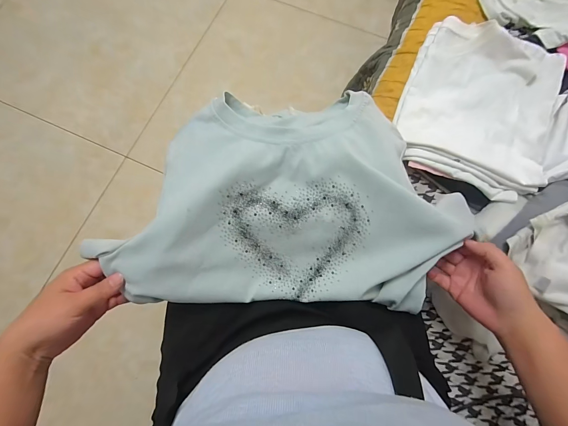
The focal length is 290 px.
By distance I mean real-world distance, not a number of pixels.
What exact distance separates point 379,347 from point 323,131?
25.0 cm

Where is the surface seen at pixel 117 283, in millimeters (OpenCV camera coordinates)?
(-184, 78, 317)

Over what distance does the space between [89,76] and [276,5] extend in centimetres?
74.0

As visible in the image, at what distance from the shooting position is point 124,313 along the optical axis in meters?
0.863

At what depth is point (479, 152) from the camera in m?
0.480

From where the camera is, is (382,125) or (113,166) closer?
(382,125)

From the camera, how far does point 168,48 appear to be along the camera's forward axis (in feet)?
3.453

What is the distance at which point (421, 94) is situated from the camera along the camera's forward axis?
0.513 m

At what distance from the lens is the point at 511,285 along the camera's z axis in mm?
319

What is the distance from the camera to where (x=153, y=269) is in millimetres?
317

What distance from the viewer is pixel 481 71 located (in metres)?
0.527

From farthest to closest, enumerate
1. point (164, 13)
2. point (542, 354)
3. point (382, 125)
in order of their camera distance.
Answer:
point (164, 13) > point (382, 125) > point (542, 354)

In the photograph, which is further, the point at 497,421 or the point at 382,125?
the point at 497,421

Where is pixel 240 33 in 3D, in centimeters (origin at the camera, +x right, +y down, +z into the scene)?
(-16.6, -67.9, 108.9)

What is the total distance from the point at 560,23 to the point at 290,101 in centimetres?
68.2

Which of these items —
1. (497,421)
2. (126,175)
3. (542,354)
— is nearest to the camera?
(542,354)

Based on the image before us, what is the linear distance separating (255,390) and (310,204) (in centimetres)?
20.4

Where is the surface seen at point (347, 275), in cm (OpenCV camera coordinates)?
(8.0, 7.9, 36.1)

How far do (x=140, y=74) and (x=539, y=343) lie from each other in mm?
1231

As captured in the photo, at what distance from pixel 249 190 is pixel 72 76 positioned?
1.087 m

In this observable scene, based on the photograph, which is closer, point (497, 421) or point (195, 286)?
point (195, 286)

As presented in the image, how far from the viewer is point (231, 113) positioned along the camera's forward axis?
14.67 inches

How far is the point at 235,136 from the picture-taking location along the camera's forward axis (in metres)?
0.360
